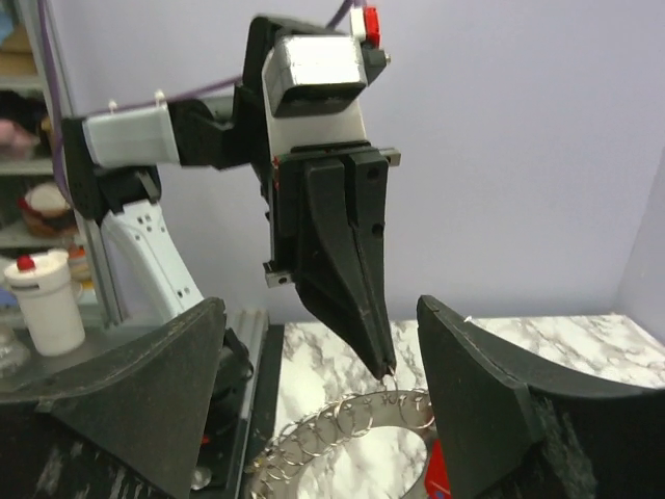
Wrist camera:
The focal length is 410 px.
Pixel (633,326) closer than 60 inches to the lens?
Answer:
yes
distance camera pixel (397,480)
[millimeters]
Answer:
roughly 499 millimeters
